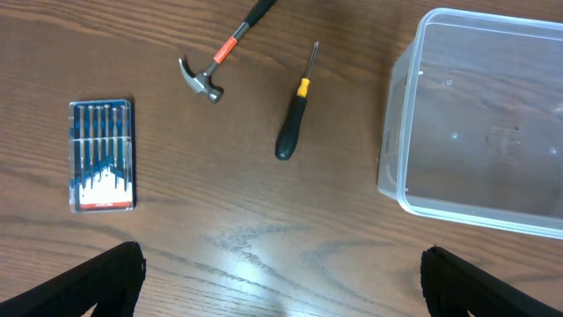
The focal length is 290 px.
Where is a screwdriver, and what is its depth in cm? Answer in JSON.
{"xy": [286, 143], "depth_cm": 33.2}
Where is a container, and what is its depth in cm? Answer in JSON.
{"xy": [471, 158], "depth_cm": 34.0}
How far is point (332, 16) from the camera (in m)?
0.351
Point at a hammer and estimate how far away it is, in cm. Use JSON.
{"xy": [198, 80], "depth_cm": 34.2}
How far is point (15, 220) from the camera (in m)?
0.340
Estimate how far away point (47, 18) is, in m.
0.355
